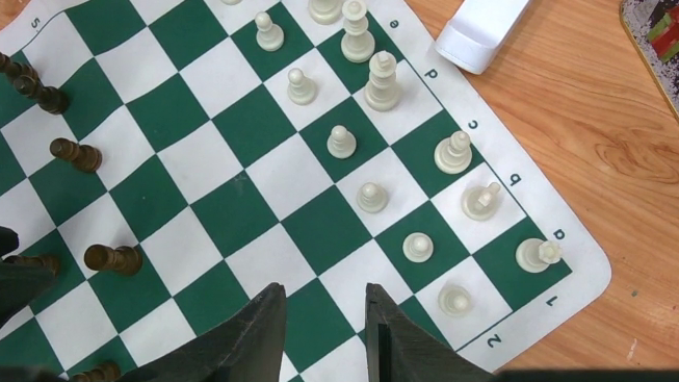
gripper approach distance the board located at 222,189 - 103 millimetres
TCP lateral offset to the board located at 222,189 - Left 63 millimetres
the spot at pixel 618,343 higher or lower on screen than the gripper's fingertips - Lower
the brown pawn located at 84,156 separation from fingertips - 185 millimetres
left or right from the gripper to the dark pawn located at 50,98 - Left
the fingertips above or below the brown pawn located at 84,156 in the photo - Below
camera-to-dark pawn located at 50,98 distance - 259 millimetres
